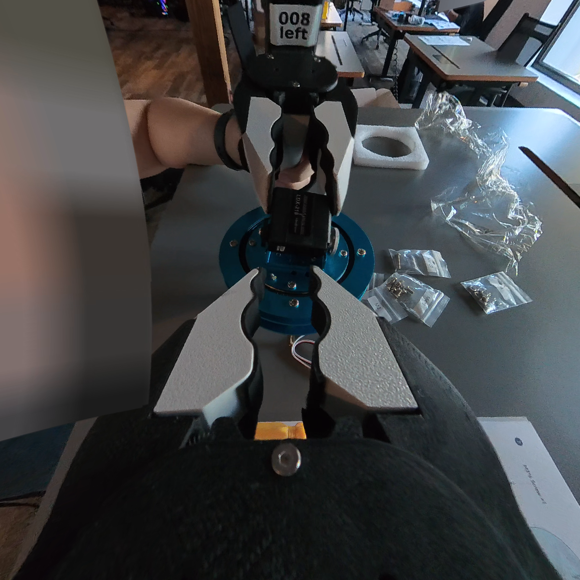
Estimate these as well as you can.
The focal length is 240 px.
Query: Give me the range from the camera to the point at x=389, y=99. No need to be exact.
Result: Approx. 1.34 metres
Query: How far away does the point at x=565, y=447 sit from the point where this was shot? No need to be exact.
Result: Approx. 0.19 metres
Query: What's the depth to the point at x=246, y=404? No need to be exact.
Result: Approx. 0.07 metres
Query: What depth does the camera see the point at x=480, y=76 at? No need to be exact.
Result: Approx. 1.91 metres
Query: the depth at the point at x=304, y=474? No need to be exact.
Result: Approx. 0.05 metres
Query: What's the spatial distance between the point at x=304, y=474 and the point at x=480, y=76? No need to be exact.
Result: Approx. 2.94 metres
Query: Of the point at x=433, y=289 and the point at x=317, y=258, which sits deeper in the scene?
Result: The point at x=433, y=289
